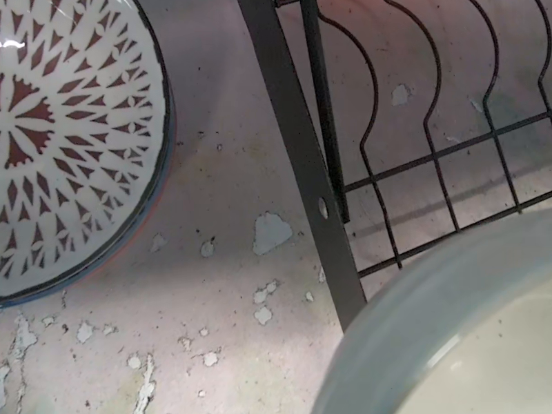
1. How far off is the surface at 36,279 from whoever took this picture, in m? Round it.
0.15 m
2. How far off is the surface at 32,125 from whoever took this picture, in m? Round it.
0.19 m
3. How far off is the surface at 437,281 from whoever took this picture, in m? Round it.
0.08 m
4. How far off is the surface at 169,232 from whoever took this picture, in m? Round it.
0.23 m
